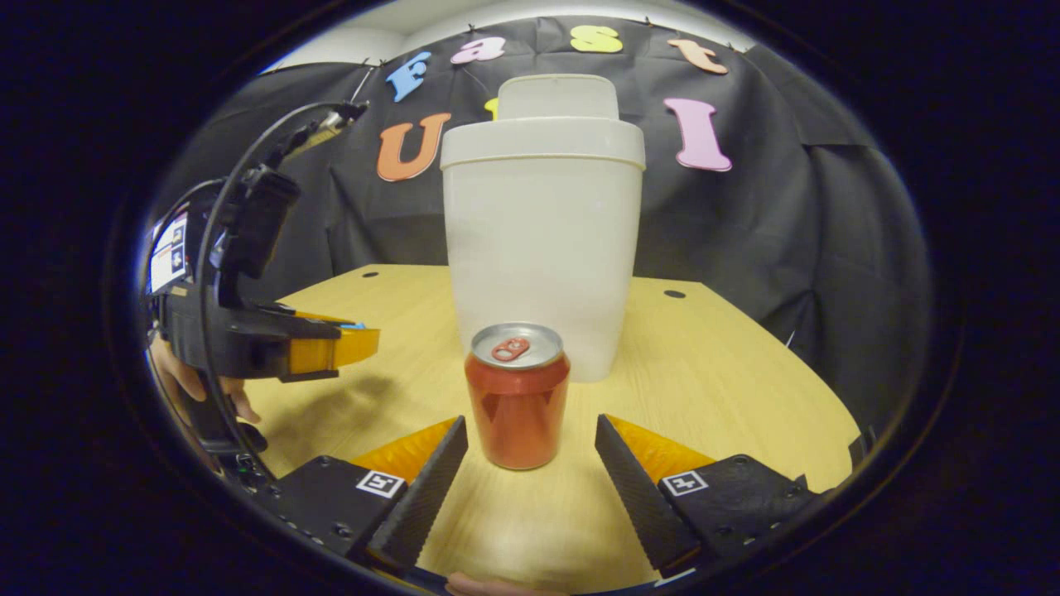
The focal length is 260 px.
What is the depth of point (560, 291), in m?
0.239
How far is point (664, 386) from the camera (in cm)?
25.8
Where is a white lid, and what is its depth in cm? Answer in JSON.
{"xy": [557, 121], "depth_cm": 17.0}
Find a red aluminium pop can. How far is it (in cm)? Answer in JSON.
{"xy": [517, 365], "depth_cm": 13.5}
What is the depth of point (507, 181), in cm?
20.4
